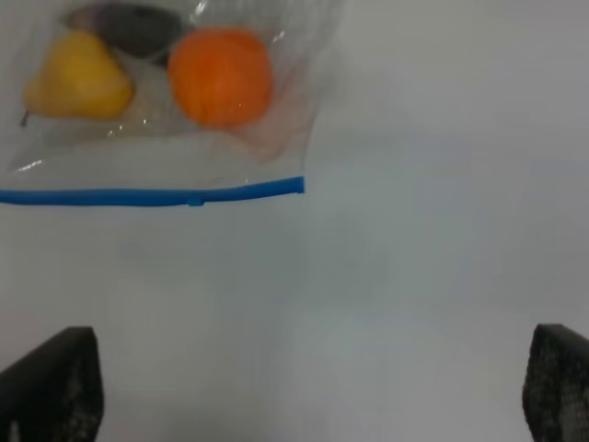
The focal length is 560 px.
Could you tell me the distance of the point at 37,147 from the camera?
0.524 meters

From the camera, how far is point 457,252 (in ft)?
1.347

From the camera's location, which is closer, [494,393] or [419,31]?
[494,393]

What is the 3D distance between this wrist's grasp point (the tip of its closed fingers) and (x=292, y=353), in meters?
0.315

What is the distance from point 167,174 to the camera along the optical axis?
19.25 inches

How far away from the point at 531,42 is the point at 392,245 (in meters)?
0.187

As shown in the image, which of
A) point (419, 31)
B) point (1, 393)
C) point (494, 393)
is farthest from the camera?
point (419, 31)

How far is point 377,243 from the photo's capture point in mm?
428

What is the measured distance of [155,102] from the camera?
486 millimetres

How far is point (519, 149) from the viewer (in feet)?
1.365

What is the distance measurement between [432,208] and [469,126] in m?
0.070

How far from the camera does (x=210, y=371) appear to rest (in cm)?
44.2

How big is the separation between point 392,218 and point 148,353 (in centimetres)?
22.5

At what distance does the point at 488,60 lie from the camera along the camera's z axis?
438mm

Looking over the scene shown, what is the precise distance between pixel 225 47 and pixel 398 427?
30.1 centimetres

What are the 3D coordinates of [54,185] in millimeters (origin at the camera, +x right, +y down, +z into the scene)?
(-220, -33, 516)

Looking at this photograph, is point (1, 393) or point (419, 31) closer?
point (1, 393)

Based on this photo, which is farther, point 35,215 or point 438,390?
point 35,215

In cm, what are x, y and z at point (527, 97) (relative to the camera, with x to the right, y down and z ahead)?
(17.3, -9.3, 42.3)

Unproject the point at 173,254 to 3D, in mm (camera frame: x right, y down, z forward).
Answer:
(-104, 28, 474)

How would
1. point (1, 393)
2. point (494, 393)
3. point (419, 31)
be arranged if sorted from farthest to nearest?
point (419, 31) → point (494, 393) → point (1, 393)

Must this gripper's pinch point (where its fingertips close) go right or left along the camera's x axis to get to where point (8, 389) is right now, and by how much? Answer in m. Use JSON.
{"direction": "left", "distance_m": 0.048}

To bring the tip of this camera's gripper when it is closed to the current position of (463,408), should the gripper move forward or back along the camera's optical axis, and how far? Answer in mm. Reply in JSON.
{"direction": "forward", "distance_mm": 266}

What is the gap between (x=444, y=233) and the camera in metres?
0.416

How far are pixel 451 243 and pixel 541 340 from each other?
12.14 inches

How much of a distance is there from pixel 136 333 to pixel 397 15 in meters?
0.341

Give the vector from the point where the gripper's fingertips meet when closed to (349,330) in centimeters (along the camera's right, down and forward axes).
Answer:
(3.7, 5.1, 29.9)
